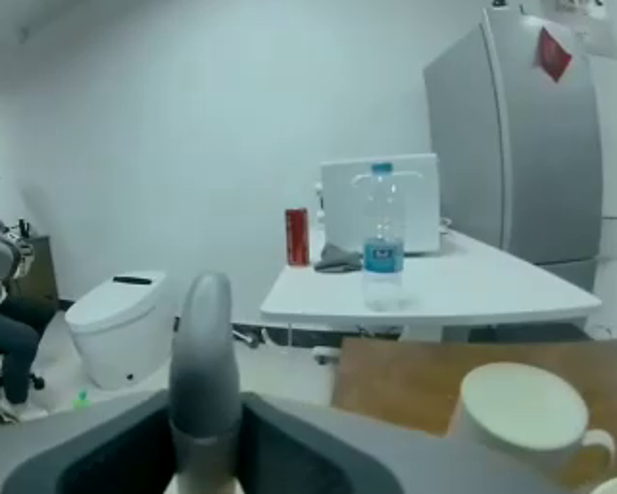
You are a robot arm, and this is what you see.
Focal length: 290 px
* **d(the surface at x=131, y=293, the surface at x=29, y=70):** 98.0 inches.
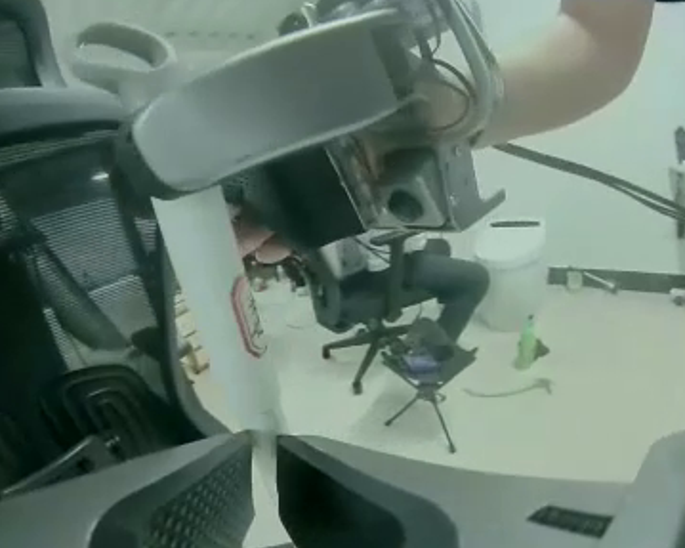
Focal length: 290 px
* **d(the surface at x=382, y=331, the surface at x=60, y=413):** 58.0 inches.
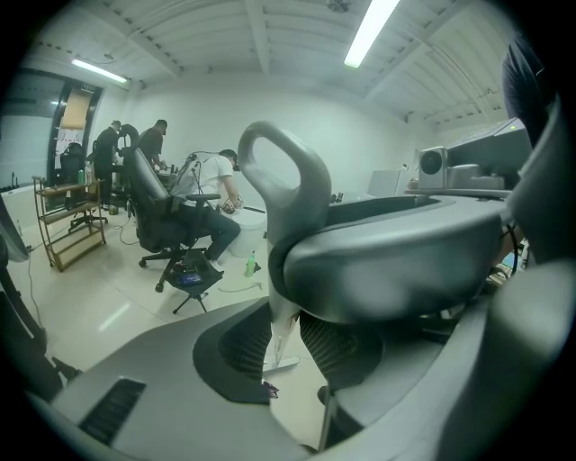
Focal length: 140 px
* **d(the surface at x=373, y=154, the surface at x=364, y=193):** 26.0 inches.
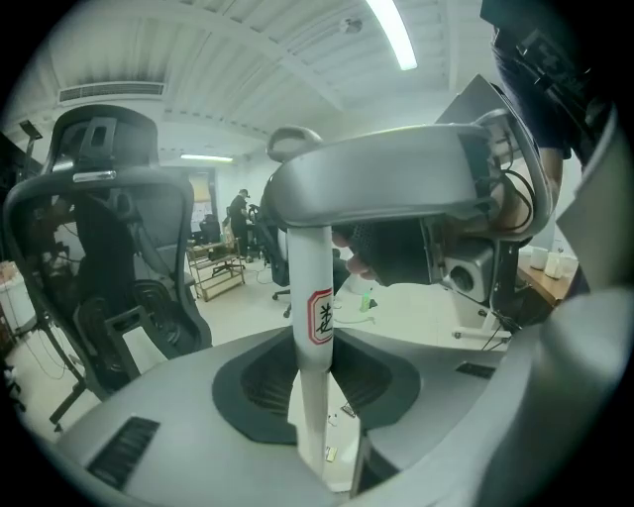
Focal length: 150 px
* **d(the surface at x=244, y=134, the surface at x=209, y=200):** 86.0 inches.
